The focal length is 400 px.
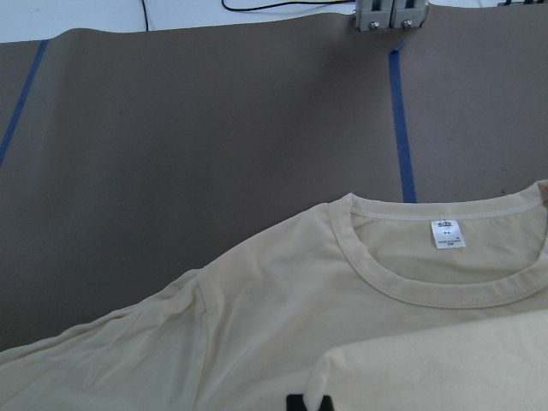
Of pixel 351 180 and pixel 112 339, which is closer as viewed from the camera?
pixel 112 339

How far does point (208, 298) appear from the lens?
308 mm

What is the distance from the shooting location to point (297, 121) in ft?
1.231

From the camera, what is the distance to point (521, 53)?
378 mm

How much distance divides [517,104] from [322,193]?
0.195 m

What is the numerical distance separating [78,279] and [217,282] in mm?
120

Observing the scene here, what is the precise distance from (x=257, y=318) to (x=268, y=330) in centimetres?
1.3

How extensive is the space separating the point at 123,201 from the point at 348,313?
0.718ft

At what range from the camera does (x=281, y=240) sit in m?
0.322

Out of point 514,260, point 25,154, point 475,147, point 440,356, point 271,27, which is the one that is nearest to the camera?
point 440,356

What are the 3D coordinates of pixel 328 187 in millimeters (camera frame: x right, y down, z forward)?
(46, -14, 339)

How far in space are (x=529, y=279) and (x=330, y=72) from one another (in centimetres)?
25.3

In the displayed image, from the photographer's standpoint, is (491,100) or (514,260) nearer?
(514,260)

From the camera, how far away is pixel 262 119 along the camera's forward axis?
38.1cm

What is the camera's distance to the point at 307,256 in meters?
0.313

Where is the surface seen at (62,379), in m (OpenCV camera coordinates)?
(-0.157, 0.130, 0.292)

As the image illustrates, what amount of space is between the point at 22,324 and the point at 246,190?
21.1 cm

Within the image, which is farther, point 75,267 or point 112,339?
point 75,267

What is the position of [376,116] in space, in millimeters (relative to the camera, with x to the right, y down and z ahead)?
(94, -82, 367)

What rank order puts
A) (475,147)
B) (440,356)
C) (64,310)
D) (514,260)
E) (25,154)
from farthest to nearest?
(25,154) > (475,147) > (64,310) > (514,260) > (440,356)

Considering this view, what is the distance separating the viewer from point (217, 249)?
32.6 centimetres

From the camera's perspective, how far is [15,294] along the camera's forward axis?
0.330m

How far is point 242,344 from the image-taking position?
290 millimetres
